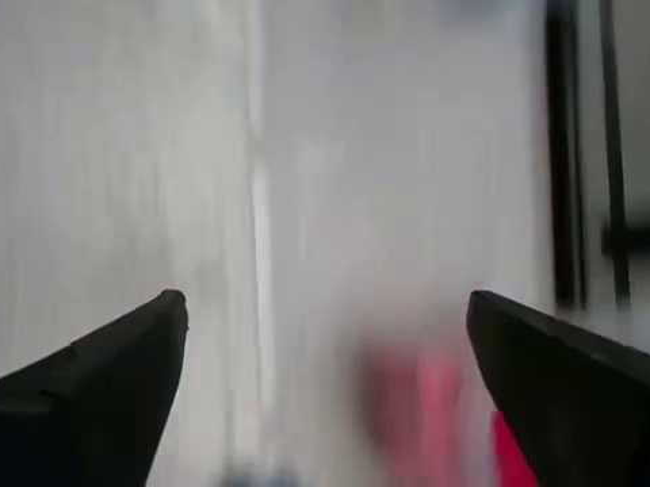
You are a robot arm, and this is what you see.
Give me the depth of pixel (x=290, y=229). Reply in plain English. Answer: About 33.4 cm.
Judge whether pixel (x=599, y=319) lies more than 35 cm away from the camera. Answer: yes
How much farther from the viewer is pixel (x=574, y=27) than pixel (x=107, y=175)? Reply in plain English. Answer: 15.5 cm, approximately.
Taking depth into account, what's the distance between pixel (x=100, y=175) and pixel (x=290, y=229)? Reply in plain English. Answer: Roughly 14.0 cm.
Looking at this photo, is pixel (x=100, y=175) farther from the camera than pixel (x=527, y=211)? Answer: no
